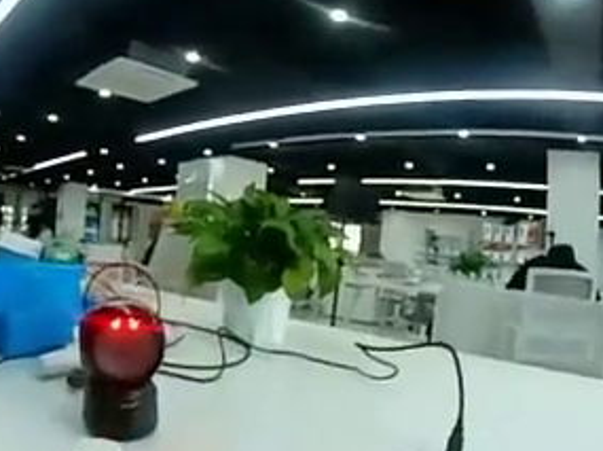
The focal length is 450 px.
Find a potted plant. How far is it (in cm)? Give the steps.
Pixel: (269, 253)
Edge pixels: (193, 282), (335, 249)
Apparent size = √((335 - 193)² + (282 - 249)²) = 146 px
Actual size ≈ 28.6 cm
Distance = focal length · actual size / apparent size = 450 · 28.6 / 146 = 88.2 cm
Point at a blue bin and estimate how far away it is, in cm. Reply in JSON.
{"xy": [30, 301], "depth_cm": 61.9}
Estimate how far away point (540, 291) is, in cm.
188.7
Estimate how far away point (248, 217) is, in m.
0.838
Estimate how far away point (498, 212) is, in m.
4.711
